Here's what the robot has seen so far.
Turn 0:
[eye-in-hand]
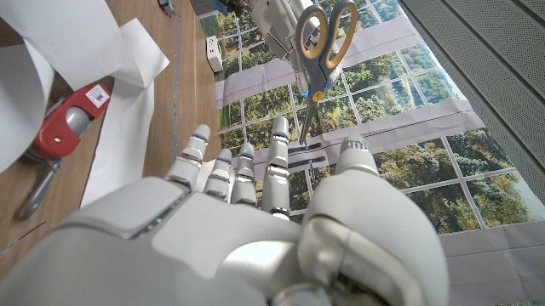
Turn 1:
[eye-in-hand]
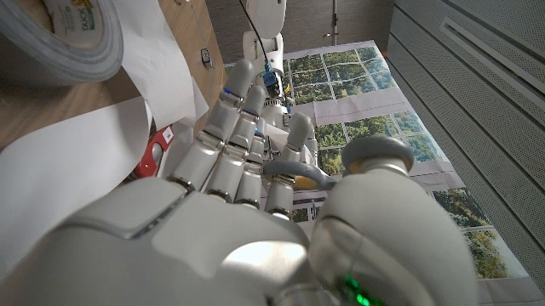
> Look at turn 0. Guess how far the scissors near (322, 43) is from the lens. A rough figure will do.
It's roughly 9in from the lens.
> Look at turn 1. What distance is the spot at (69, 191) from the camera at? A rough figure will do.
That's 7in.
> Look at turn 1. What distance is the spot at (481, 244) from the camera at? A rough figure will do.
Roughly 21in.
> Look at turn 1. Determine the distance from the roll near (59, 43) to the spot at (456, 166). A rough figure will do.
Around 80in.
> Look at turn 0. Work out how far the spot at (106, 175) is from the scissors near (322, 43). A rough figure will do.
Straight line: 13in.
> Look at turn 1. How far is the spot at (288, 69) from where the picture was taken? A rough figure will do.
About 43in.
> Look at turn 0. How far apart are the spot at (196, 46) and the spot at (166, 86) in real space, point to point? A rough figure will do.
I'd say 15in.
